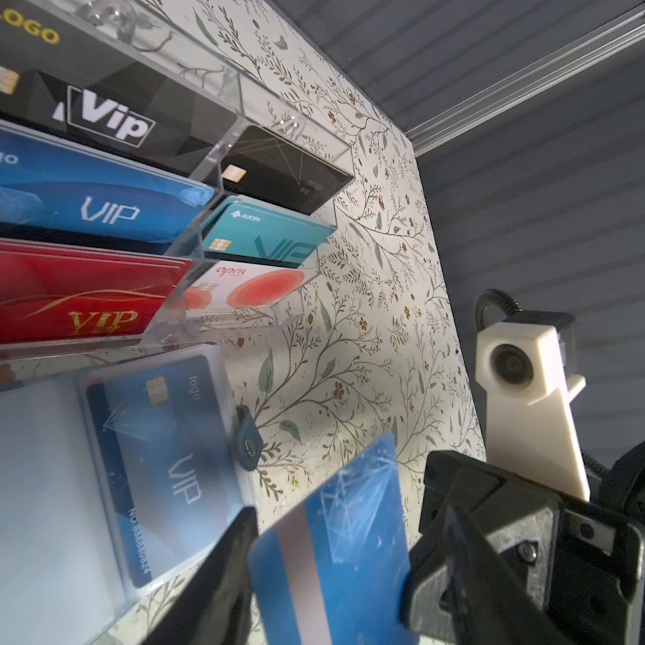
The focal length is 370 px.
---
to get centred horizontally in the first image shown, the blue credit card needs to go right.
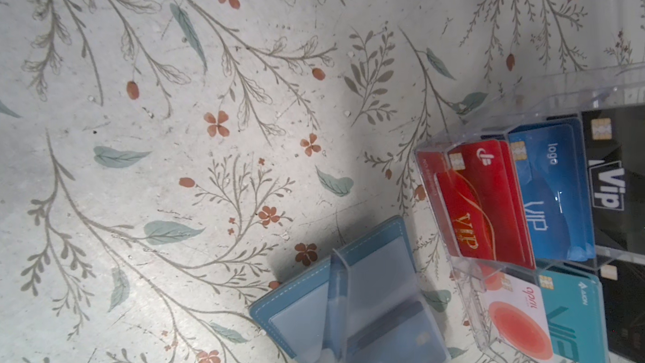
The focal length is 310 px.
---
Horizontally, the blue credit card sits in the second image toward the right.
